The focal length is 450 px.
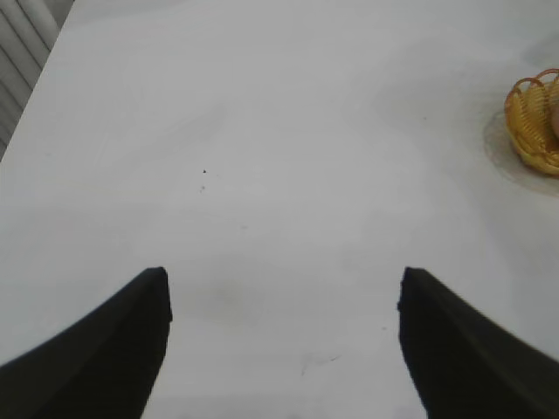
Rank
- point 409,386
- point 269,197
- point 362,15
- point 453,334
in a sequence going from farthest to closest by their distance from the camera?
1. point 362,15
2. point 269,197
3. point 409,386
4. point 453,334

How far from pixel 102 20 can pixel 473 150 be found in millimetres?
464

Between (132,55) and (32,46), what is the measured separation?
20.7cm

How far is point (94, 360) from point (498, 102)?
49.1cm

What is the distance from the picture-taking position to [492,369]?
7.5 cm

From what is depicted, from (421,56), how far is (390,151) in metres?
0.15

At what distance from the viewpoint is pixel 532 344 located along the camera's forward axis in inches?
13.08

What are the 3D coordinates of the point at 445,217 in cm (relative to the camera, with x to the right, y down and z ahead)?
(14.0, 1.7, 39.6)

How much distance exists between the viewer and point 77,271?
0.37 metres

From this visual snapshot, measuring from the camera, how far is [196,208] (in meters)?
0.41

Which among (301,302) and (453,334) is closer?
(453,334)

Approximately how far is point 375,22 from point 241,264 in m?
0.36

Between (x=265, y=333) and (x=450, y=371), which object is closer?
(x=450, y=371)

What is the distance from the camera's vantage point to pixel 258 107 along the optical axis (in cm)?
47.7

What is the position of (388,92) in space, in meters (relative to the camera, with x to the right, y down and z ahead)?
(0.111, -0.114, 0.488)

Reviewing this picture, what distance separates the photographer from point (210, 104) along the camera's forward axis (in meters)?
0.48

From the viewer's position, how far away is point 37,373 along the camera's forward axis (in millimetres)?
73

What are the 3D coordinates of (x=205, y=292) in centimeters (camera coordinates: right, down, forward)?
(-6.3, 7.6, 35.9)

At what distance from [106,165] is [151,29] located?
213 millimetres

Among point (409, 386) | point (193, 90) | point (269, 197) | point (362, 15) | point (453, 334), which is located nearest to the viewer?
point (453, 334)

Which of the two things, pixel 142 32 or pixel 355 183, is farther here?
pixel 142 32

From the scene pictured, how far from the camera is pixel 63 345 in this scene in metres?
0.08

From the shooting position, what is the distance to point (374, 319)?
1.132 feet
